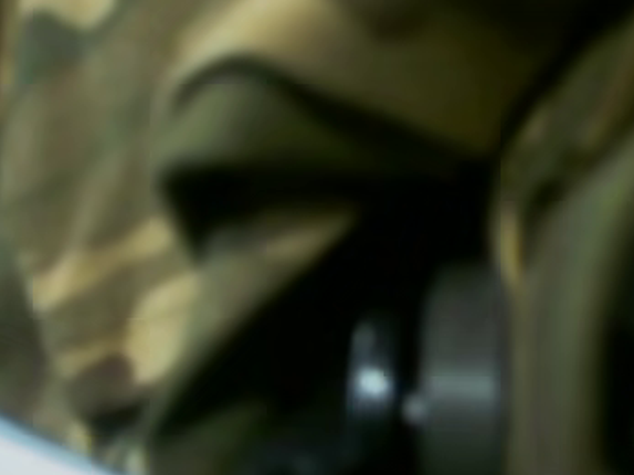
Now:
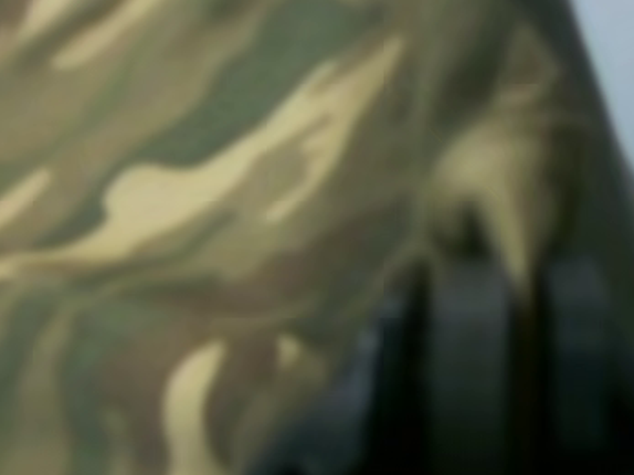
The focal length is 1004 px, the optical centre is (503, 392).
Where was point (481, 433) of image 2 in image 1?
moved
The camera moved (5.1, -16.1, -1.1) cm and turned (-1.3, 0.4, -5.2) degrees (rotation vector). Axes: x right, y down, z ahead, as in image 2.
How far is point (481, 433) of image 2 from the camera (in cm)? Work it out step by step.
In image 1: it moved, so can't triangulate
Estimated depth ≈ 9.3 cm
